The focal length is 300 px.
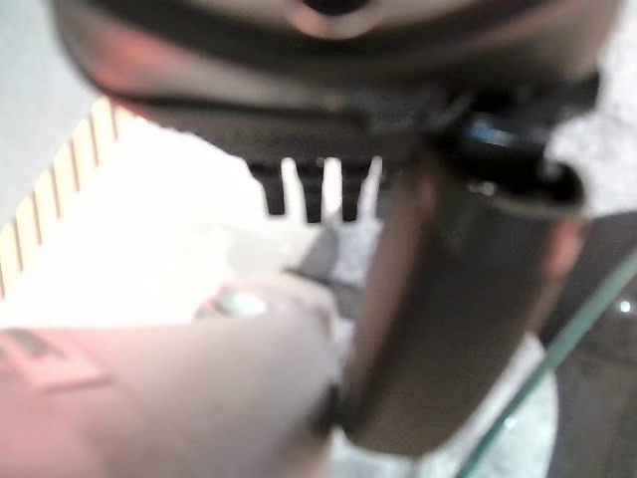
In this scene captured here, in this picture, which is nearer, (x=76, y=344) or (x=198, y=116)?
(x=198, y=116)

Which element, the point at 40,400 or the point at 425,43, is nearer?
the point at 425,43

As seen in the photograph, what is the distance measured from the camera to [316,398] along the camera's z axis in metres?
0.121

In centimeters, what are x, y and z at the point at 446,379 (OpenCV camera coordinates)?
(3.1, 3.5, 8.3)

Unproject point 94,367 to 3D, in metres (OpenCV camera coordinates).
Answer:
(-0.062, 0.030, 0.079)

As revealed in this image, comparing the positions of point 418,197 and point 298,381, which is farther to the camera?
point 298,381

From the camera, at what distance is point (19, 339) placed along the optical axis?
2.97 inches

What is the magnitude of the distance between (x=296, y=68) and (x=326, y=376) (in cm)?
12.8

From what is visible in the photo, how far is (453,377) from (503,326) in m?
0.023

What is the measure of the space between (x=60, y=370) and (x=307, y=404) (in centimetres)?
7.6

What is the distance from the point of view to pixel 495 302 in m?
0.064

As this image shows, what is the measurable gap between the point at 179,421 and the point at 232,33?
0.088 meters

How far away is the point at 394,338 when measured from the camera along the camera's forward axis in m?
0.079

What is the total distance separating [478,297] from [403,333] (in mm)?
21

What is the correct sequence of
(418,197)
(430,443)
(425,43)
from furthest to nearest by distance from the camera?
1. (430,443)
2. (418,197)
3. (425,43)

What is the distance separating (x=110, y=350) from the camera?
87 millimetres

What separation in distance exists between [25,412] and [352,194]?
137 millimetres

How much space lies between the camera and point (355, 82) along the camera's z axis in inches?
1.76

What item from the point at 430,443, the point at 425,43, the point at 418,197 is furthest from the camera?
the point at 430,443

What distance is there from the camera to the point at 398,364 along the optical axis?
3.26 inches

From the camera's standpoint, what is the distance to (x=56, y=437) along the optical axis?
0.205ft

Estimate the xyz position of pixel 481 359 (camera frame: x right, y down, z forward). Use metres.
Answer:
(0.038, 0.027, 0.076)

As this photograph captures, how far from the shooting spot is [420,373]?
83mm
